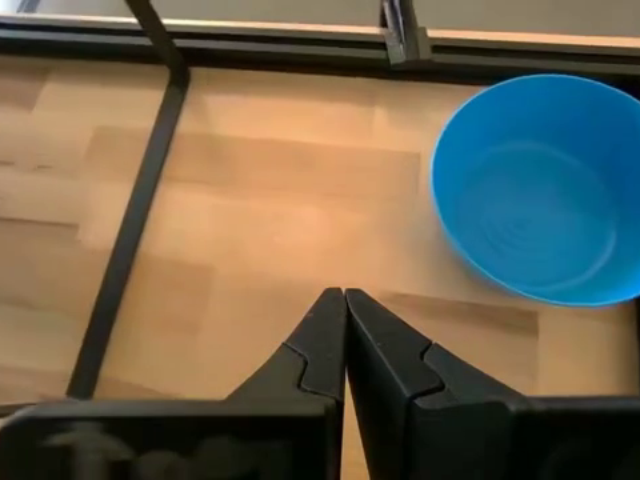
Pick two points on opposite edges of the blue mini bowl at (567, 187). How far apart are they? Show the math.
Real span ≈ 11.8 cm
Opposite edges: (530, 298), (602, 83)
Span in the image = √((602 - 530)² + (298 - 83)²) = 227 px
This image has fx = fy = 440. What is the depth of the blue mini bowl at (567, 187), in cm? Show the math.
Depth = focal length × real span / span in the image = 440 × 11.8 / 227 = 22.9 cm
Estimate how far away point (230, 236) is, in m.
0.267
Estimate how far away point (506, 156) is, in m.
0.260
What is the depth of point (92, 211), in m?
0.283
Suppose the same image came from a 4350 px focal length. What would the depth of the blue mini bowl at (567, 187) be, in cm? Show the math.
Depth = focal length × real span / span in the image = 4350 × 11.8 / 227 = 226.1 cm
